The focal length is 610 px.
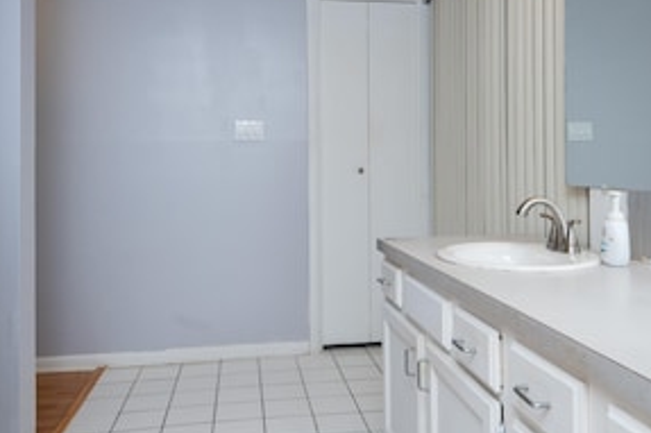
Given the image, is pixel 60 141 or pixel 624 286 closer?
pixel 624 286

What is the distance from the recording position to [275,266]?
11.3 feet

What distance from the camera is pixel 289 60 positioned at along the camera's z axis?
10.9 feet

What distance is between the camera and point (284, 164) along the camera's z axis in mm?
3380

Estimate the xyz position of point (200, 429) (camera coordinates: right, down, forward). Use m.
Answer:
(-0.49, 0.83, 2.56)

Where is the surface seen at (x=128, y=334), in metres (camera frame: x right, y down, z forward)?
(-1.03, 0.60, 3.34)

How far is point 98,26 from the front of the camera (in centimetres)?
315

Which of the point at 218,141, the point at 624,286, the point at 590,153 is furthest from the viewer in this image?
the point at 218,141

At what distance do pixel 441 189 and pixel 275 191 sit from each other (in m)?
0.90

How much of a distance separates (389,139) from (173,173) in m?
1.21

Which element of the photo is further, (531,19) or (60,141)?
(60,141)

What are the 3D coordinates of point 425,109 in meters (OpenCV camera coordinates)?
(0.58, -0.62, 3.48)

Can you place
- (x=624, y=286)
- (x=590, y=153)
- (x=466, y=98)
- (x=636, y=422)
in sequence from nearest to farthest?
(x=636, y=422), (x=624, y=286), (x=590, y=153), (x=466, y=98)

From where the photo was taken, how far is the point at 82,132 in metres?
3.21

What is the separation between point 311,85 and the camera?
3.34m

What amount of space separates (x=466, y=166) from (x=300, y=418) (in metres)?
1.32

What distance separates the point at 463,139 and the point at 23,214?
6.10 feet

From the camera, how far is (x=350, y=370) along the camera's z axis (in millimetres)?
3207

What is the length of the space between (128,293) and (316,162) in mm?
1212

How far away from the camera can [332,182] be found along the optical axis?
3.45 metres

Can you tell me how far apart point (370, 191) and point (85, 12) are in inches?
70.6

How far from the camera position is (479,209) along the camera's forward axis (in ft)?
8.76
